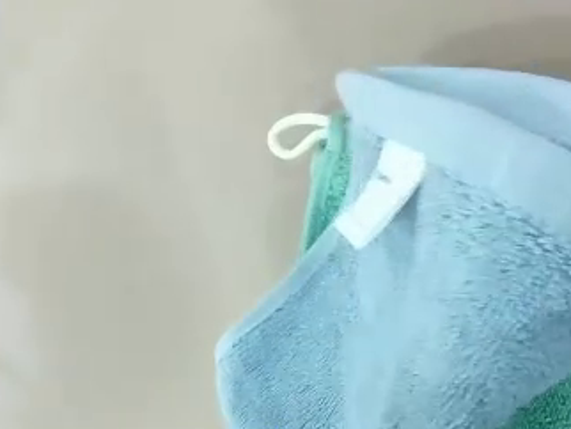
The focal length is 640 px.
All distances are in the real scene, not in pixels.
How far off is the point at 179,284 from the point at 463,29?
229 millimetres

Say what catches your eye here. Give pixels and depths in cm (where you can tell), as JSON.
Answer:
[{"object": "small white tag", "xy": [376, 194]}, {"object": "grey-blue towel", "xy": [488, 330], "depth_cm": 13.0}, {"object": "counter", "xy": [64, 155], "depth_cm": 47.7}]

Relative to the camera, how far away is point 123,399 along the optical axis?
45.2cm

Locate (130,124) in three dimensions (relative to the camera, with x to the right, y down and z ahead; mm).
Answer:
(-104, -61, 421)

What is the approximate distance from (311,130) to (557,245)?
210 millimetres

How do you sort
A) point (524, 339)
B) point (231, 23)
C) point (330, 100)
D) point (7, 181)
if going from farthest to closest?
point (7, 181) > point (231, 23) > point (330, 100) > point (524, 339)

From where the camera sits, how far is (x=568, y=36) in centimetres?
23.9

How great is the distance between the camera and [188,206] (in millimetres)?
387

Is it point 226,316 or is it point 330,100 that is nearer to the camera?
point 330,100

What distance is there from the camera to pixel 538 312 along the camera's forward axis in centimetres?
12.7

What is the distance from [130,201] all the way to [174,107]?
0.246 ft

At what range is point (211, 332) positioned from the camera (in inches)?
15.02

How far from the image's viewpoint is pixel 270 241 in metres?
0.35

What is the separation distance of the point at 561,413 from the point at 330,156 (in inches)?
5.85

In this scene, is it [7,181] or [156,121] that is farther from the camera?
[7,181]

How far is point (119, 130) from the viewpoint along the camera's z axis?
428 millimetres

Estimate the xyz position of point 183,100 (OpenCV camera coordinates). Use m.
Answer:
(-0.062, -0.070, 0.384)

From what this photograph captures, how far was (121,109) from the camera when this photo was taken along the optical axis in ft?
1.40
